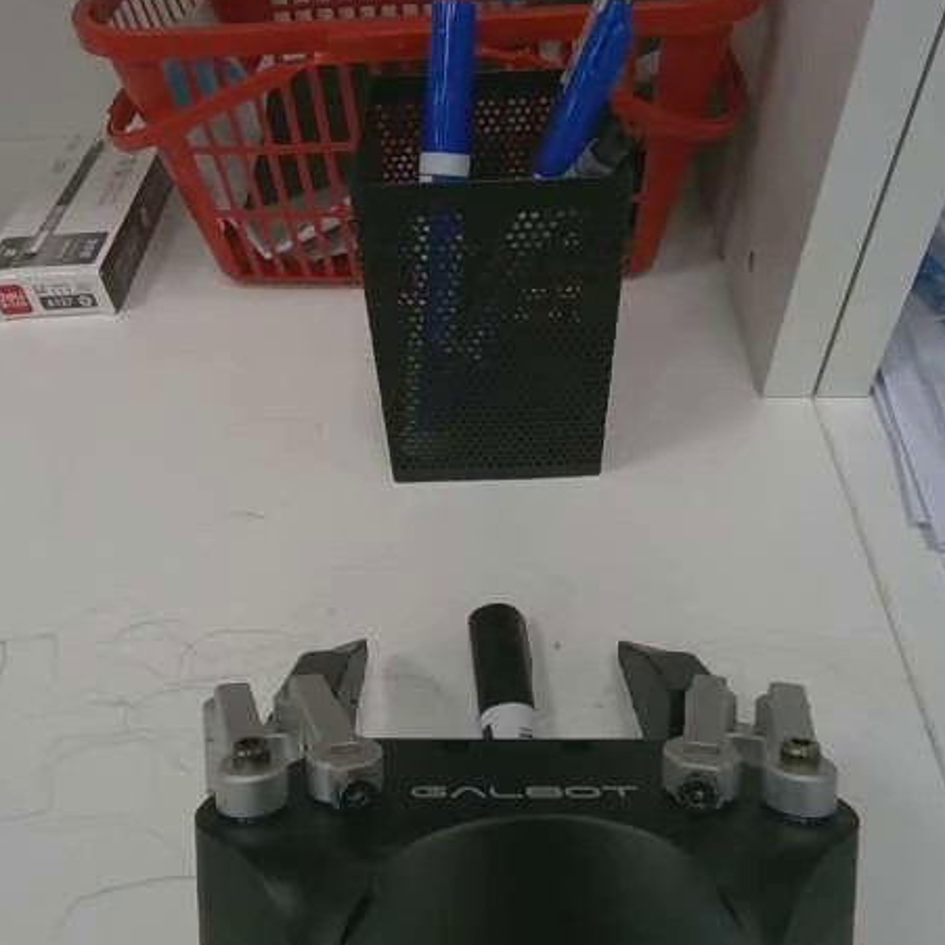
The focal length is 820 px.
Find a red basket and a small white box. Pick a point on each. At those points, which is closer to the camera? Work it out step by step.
Red basket: pixel (237, 97), depth ≈ 28.3 cm
Small white box: pixel (74, 227), depth ≈ 37.6 cm
Compare the depths: 28.3 < 37.6
Closer to the camera: red basket
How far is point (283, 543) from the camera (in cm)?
27.2
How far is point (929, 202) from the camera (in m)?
0.245
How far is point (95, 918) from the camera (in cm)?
19.7
